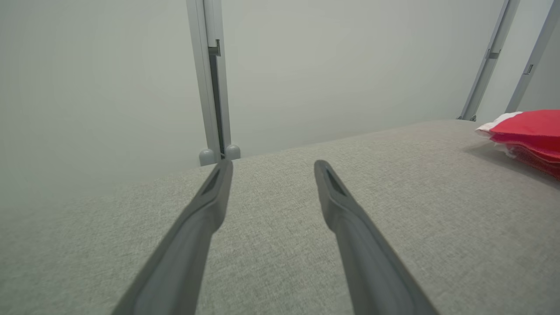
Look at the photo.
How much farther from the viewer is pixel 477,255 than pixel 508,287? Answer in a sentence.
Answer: Pixel 477,255 is farther by 2.1 cm.
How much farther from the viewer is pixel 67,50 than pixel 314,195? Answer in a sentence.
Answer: Pixel 67,50 is farther by 14.9 cm.
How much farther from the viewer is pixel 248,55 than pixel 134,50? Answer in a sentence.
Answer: Pixel 248,55 is farther by 9.0 cm.
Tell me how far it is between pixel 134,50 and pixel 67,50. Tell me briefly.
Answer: Around 10.9 cm, point to point.
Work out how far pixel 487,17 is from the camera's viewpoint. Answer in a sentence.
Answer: The depth is 76.3 cm.
